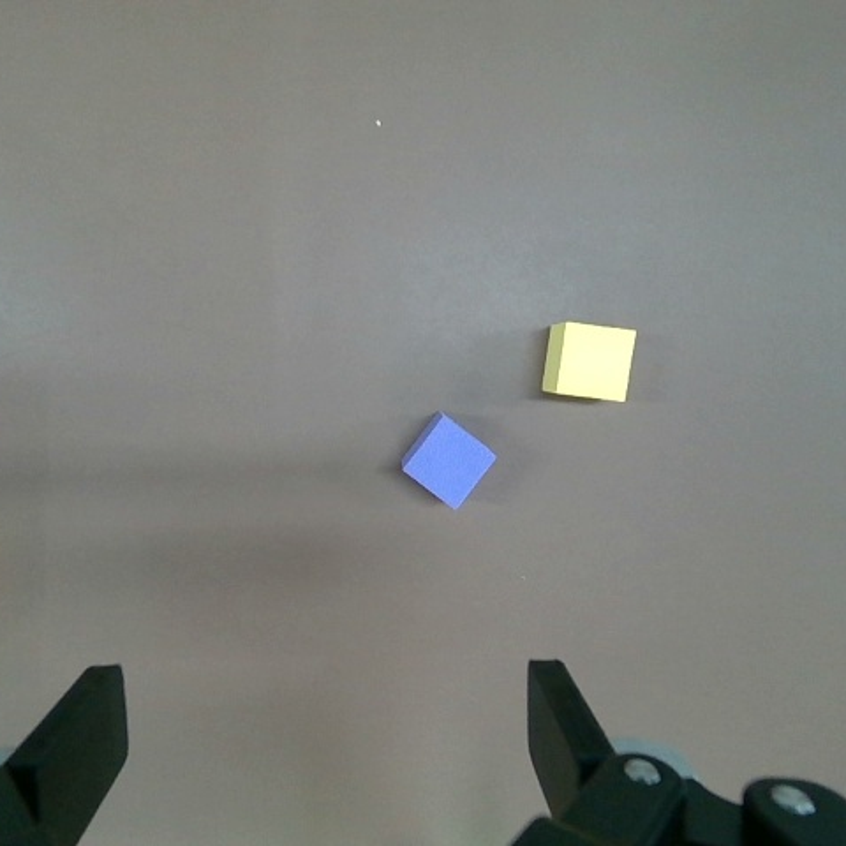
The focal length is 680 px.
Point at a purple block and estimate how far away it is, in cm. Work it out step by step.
Location: (448, 460)
Edge pixels: (416, 437), (478, 484)
Size in pixels = sqrt((478 - 416)^2 + (484 - 437)^2) = 78 px
Physical size: about 6.7 cm
Distance from the camera = focal length * physical size / size in pixels = 680 * 6.7 / 78 = 58.4 cm
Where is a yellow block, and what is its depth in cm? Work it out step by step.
Location: (589, 360)
Edge pixels: (545, 356), (629, 366)
Size in pixels = sqrt((629 - 545)^2 + (366 - 356)^2) = 85 px
Physical size: about 7.3 cm
Distance from the camera = focal length * physical size / size in pixels = 680 * 7.3 / 85 = 58.4 cm
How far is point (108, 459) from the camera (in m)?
0.667
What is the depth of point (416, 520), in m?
0.663
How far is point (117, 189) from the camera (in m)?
0.639
